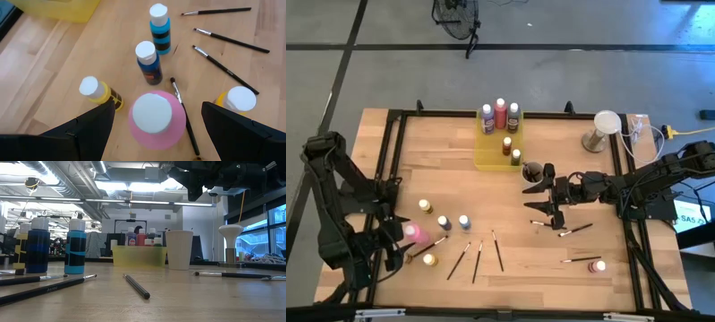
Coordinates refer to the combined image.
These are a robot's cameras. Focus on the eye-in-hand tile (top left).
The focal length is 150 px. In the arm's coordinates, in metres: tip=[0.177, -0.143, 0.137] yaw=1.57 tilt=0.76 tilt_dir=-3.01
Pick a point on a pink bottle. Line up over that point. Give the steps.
Pink bottle: pixel (156, 118)
Spot straight below the gripper: (157, 107)
Error right in the picture ≈ -0.001 m
Error up in the picture ≈ -0.010 m
Picture right, in the arm's axes = (cos(yaw), sin(yaw)) = (cos(1.57), sin(1.57)) = (0.001, 1.000)
Picture up, in the arm's axes = (-sin(yaw), cos(yaw)) = (-1.000, 0.001)
Move = error right × picture right + error up × picture up = -0.001 × (0.001, 1.000) + (-0.010) × (-1.000, 0.001) = (0.010, -0.001) m
New position = tip + move = (0.177, -0.143) + (0.010, -0.001) = (0.187, -0.144) m
Distance to move = √(0.010² + (-0.001)²) = 0.010 m
Lined up already (within 0.02 m)? 0.010 < 0.02, so yes
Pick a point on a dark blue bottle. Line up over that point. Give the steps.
Dark blue bottle: pixel (148, 62)
Spot straight below the gripper: (157, 107)
Error right in the picture ≈ -0.013 m
Error up in the picture ≈ 0.079 m
Picture right, in the arm's axes = (cos(yaw), sin(yaw)) = (cos(1.57), sin(1.57)) = (0.001, 1.000)
Picture up, in the arm's axes = (-sin(yaw), cos(yaw)) = (-1.000, 0.001)
Move = error right × picture right + error up × picture up = -0.013 × (0.001, 1.000) + 0.079 × (-1.000, 0.001) = (-0.079, -0.013) m
New position = tip + move = (0.177, -0.143) + (-0.079, -0.013) = (0.098, -0.156) m
Distance to move = √((-0.079)² + (-0.013)²) = 0.080 m
Lined up already (within 0.02 m)? 0.080 ≥ 0.02, so no
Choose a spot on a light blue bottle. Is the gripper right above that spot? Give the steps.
Light blue bottle: pixel (159, 27)
Spot straight below the gripper: (157, 107)
Error right in the picture ≈ 0.005 m
Error up in the picture ≈ 0.144 m
Picture right, in the arm's axes = (cos(yaw), sin(yaw)) = (cos(1.57), sin(1.57)) = (0.001, 1.000)
Picture up, in the arm's axes = (-sin(yaw), cos(yaw)) = (-1.000, 0.001)
Move = error right × picture right + error up × picture up = 0.005 × (0.001, 1.000) + 0.144 × (-1.000, 0.001) = (-0.144, 0.005) m
New position = tip + move = (0.177, -0.143) + (-0.144, 0.005) = (0.033, -0.138) m
Distance to move = √((-0.144)² + 0.005²) = 0.144 m
Lined up (within 0.02 m)? 0.144 ≥ 0.02, so no
